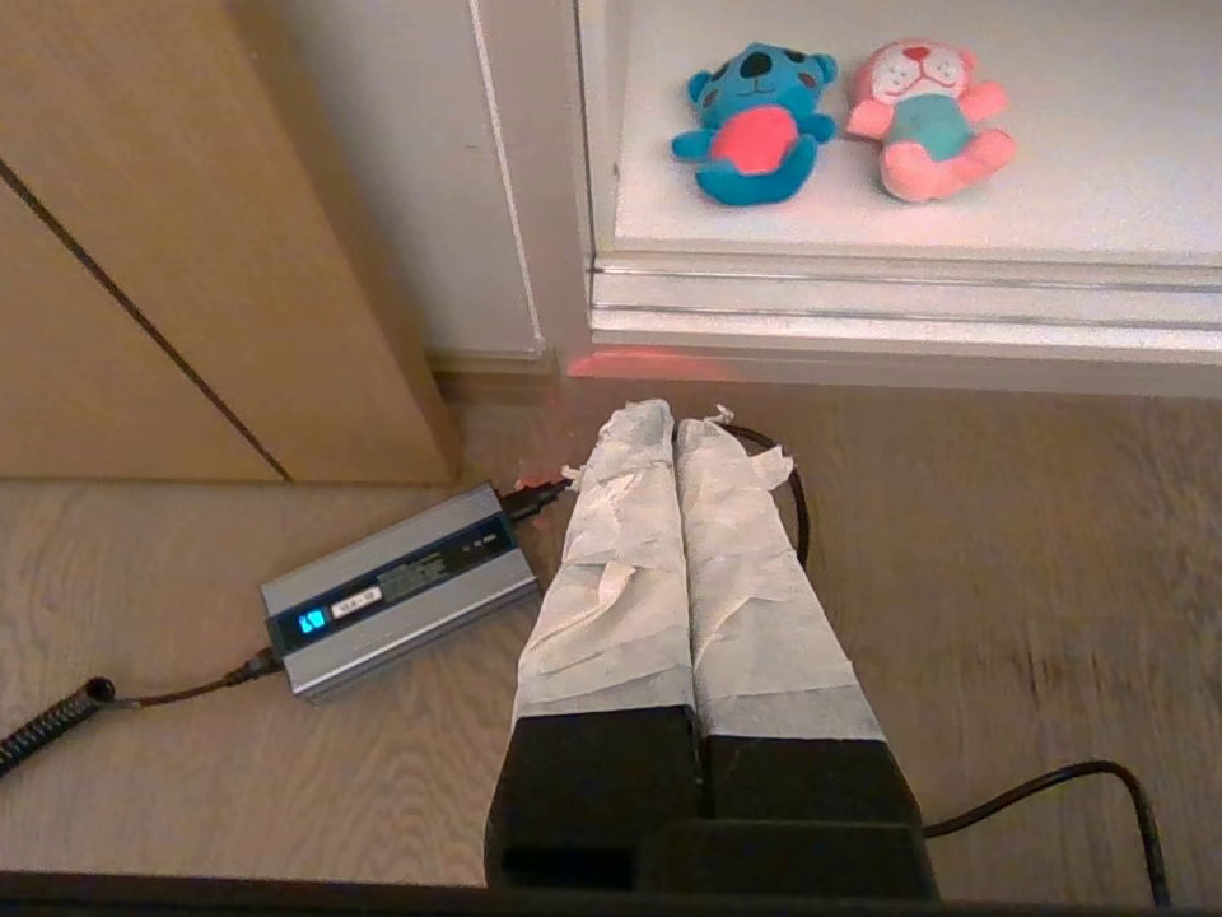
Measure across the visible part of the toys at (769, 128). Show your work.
Actual span ≈ 13.2 cm
Edges: (698, 115), (828, 139)
Span in the image = √((828 - 698)² + (139 - 115)²) = 132 px
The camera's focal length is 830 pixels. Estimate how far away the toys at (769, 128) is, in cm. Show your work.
Distance from the camera = focal length · actual span / span in the image = 830 · 13.2 / 132 = 83.0 cm
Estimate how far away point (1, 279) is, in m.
0.52
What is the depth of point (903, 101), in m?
0.79
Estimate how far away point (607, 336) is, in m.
0.81
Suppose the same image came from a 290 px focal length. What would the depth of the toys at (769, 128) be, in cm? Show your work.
Distance from the camera = focal length · actual span / span in the image = 290 · 13.2 / 132 = 29.0 cm
